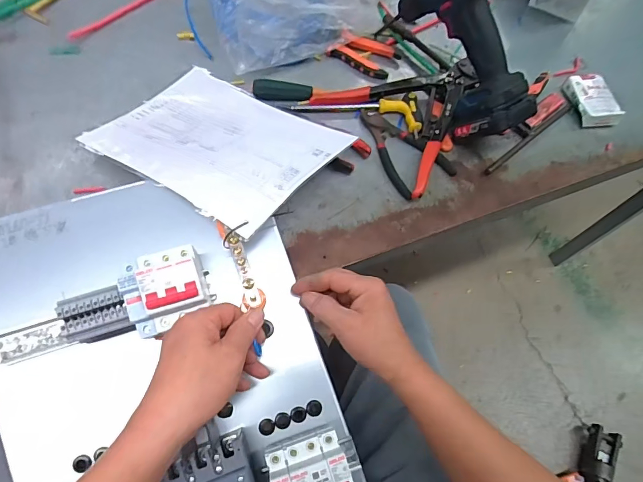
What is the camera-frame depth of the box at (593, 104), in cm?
58.3
